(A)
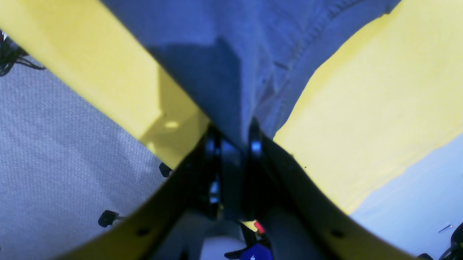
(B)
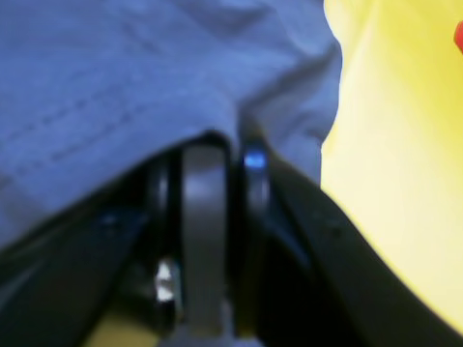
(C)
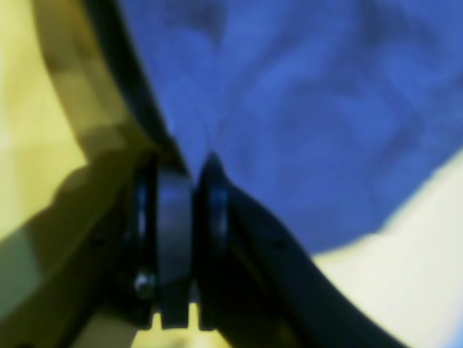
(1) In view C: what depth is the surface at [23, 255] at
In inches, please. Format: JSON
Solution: {"answer_in": 4.0}
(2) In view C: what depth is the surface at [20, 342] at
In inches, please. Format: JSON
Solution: {"answer_in": 2.1}
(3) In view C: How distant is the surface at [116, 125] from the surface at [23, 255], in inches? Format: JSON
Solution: {"answer_in": 1.6}
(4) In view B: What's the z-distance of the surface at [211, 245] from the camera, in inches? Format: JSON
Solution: {"answer_in": 3.7}
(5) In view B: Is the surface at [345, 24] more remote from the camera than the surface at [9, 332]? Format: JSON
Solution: {"answer": true}
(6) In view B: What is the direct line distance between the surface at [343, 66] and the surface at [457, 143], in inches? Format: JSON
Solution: {"answer_in": 5.7}
